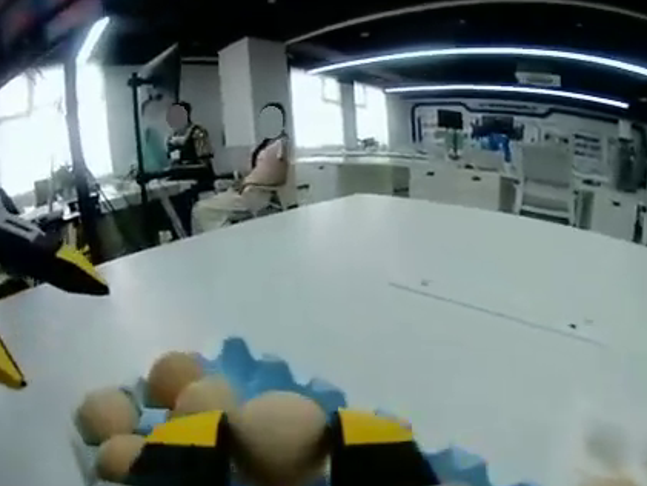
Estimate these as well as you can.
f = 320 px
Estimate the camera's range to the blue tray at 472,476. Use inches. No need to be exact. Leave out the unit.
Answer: 5
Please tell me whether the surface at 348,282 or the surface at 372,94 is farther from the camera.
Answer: surface at 372,94
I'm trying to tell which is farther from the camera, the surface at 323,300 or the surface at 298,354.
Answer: surface at 323,300
